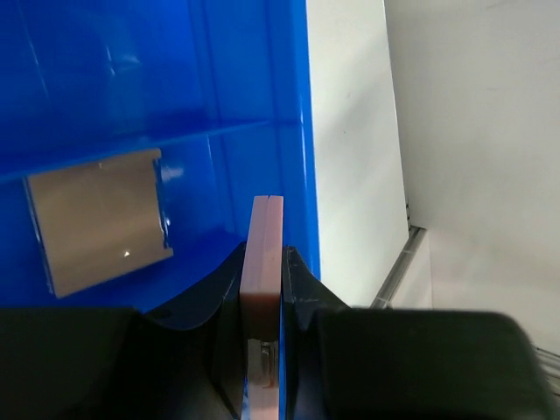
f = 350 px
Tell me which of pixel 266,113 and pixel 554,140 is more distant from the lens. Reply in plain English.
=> Pixel 554,140, I'd say.
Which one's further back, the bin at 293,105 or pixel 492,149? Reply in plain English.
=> Pixel 492,149, by depth.
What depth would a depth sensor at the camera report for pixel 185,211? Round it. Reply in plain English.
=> It's about 23 cm away.
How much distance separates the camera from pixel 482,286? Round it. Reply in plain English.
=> Approximately 69 cm.
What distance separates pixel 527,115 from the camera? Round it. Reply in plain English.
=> Maybe 45 cm.
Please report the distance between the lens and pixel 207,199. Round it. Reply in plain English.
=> 24 cm.
